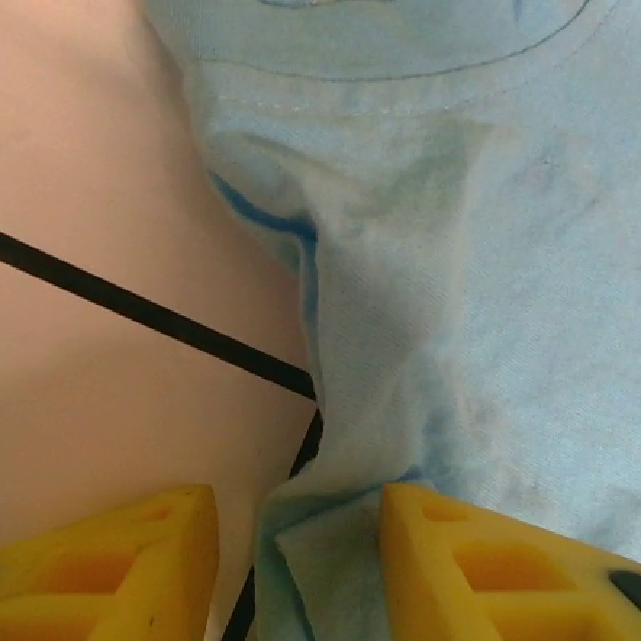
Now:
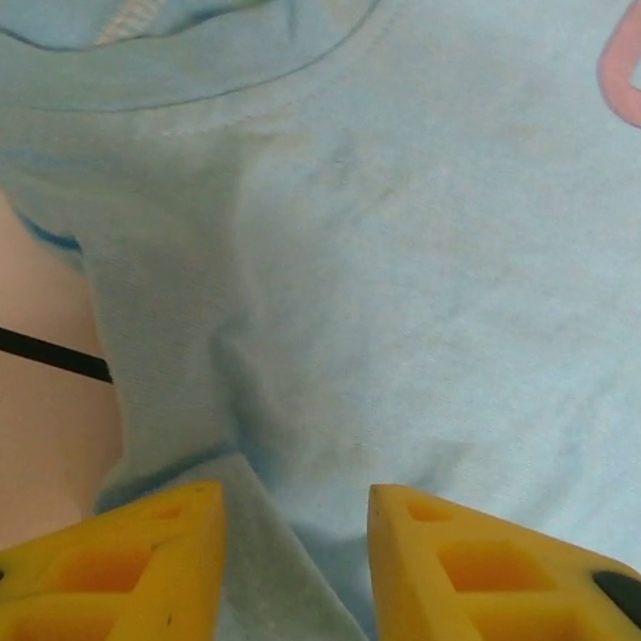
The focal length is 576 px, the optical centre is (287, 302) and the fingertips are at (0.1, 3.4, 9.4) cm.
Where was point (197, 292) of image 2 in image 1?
[406, 297]
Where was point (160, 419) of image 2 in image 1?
[360, 441]
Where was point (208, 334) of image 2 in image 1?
[411, 346]
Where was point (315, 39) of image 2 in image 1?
[538, 20]
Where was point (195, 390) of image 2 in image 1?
[394, 408]
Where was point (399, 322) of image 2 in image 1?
[590, 350]
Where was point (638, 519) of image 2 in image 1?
out of view
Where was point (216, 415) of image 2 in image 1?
[409, 437]
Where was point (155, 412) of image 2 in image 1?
[357, 433]
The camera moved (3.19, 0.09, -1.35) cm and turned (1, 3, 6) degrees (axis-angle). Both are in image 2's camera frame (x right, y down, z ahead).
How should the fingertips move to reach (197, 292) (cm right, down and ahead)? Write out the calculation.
Match in image 1: (406, 297)
Lens distortion: small
Corrected for the turn = (406, 297) rotated by (-1, -3, -6) degrees = (374, 296)
Shift in x = 374 − 197 = 177 px
Pixels from centre = 374 − 287 = 87 px
Depth = (focal length × move right − pixels from centre × move ahead) / shift = (576 × 3.19 − 87 × (-1.35)) / 177 = (1837.44 − (-117.45)) / 177 = 1954.89 / 177 = 11.0 cm
Right of the camera = (x − centre x) × depth / focal length = (197 − 287) × 11.0 / 576 = -1.7 cm
Down from the camera = (y − centre y) × depth / focal length = (292 − 302) × 11.0 / 576 = -0.2 cm
From the fingertips = (right, down, depth) − fingertips = (-1.7, -0.2, 11.0) − (0.1, 3.4, 9.4) = (-1.8, -3.6, 1.6) cm
Is that point where the fingertips would close? no
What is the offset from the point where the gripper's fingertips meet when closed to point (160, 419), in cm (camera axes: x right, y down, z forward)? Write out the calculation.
Match in image 1: (360, 441)
Lens distortion: small
Corrected for the turn = (360, 441) rotated by (-1, -3, -6) degrees = (344, 444)
Shift in x = 344 − 160 = 184 px
Pixels from centre = 344 − 287 = 57 px
Depth = (focal length × move right − pixels from centre × move ahead) / shift = (576 × 3.19 − 57 × (-1.35)) / 184 = (1837.44 − (-76.95)) / 184 = 1914.39 / 184 = 10.4 cm
Right of the camera = (x − centre x) × depth / focal length = (160 − 287) × 10.4 / 576 = -2.3 cm
Down from the camera = (y − centre y) × depth / focal length = (419 − 302) × 10.4 / 576 = 2.1 cm
From the fingertips = (right, down, depth) − fingertips = (-2.3, 2.1, 10.4) − (0.1, 3.4, 9.4) = (-2.4, -1.3, 1.0) cm
Is that point where the fingertips would close? maybe
